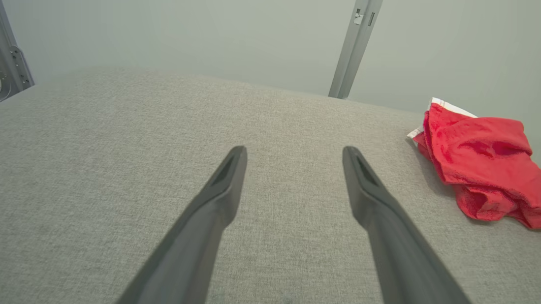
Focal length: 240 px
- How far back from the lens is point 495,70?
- about 65.5 centimetres
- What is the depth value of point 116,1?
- about 63.6 centimetres
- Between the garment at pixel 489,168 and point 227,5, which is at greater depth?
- point 227,5
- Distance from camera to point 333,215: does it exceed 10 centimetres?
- yes
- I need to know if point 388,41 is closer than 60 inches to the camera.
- yes
